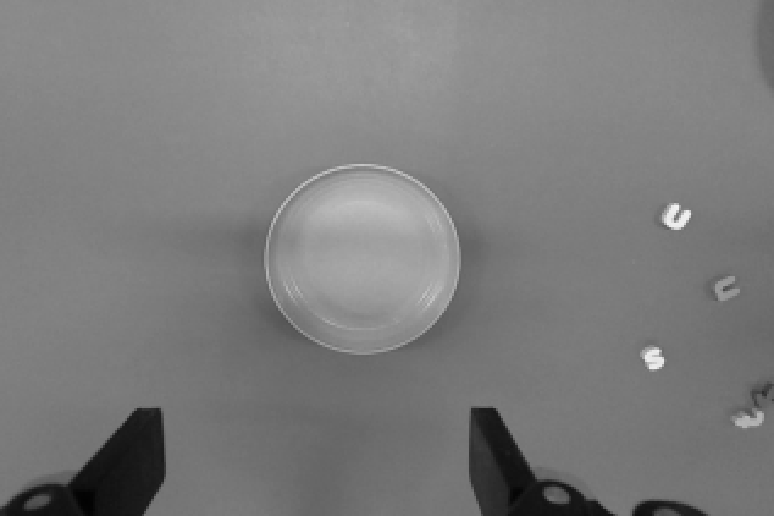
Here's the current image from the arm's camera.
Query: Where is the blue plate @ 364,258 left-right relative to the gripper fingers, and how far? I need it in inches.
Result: Best guess: 1.0 inches to the right.
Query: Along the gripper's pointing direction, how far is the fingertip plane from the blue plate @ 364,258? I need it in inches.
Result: About 15.0 inches, forward only.
